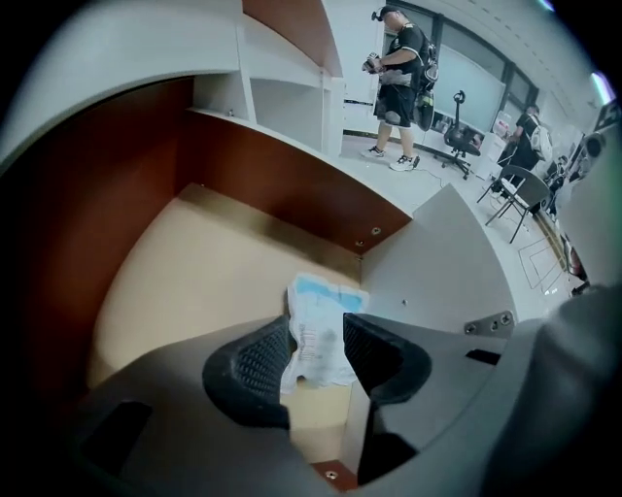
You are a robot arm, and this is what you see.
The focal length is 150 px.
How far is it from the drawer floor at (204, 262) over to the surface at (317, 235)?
around 14.8 cm
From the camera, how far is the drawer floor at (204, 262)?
around 13.4 cm
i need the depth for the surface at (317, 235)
around 21.3 cm
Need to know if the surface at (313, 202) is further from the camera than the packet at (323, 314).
yes
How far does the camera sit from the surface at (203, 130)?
around 10.8 cm
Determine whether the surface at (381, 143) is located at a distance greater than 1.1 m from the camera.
yes
